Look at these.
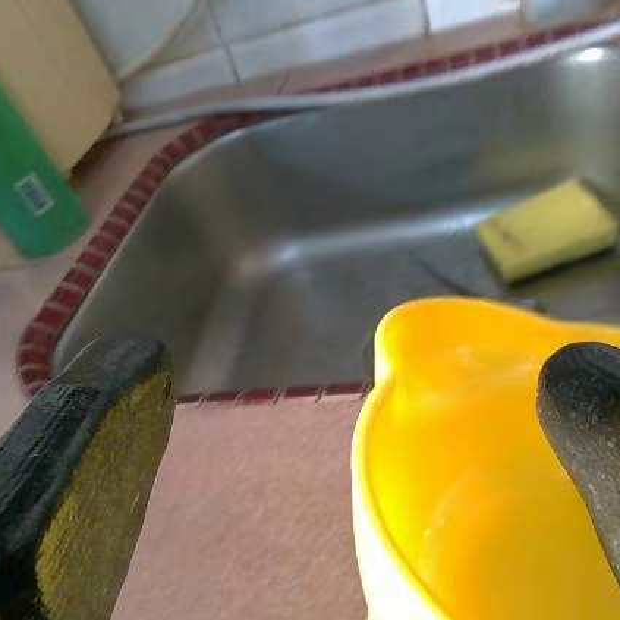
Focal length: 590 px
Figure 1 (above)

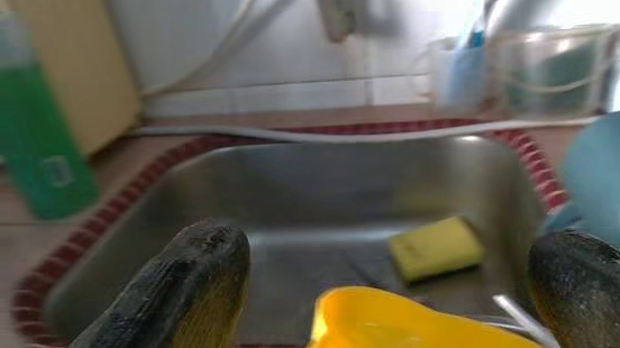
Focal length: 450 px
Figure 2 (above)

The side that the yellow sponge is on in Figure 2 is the right.
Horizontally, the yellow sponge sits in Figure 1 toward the right.
